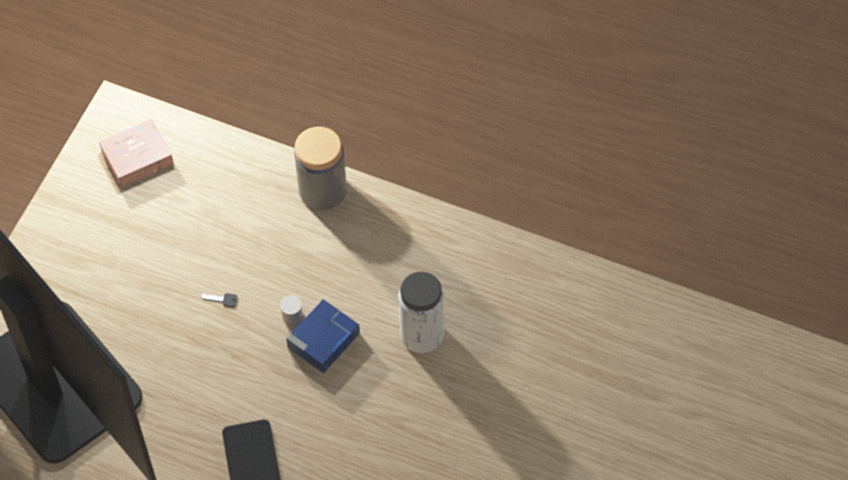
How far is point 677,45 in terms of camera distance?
4.174 m

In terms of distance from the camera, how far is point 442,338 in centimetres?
297.5

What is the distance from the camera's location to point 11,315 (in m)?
2.722

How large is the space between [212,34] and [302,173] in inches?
49.18

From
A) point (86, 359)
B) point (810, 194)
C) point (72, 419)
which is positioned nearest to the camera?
point (86, 359)

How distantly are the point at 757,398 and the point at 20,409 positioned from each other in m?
1.045

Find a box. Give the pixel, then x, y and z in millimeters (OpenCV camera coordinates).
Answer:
(136, 152), at (-434, -132, 3122)

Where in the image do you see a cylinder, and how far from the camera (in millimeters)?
[291,309], 2979 millimeters

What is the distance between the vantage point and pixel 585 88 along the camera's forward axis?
13.529ft

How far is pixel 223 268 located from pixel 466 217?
0.369m

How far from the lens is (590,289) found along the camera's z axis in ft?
9.924

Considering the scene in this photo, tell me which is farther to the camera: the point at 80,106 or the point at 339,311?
the point at 80,106

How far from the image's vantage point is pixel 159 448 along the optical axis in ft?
9.528

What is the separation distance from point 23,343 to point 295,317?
40.9 cm

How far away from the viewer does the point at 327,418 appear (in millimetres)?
2924

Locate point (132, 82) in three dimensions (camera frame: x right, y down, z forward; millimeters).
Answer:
(-585, -316, 4144)

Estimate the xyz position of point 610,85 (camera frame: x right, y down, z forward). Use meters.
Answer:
(0.372, -0.309, 4.127)

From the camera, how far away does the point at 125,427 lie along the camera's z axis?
8.781ft

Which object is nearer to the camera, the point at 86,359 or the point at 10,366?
the point at 86,359
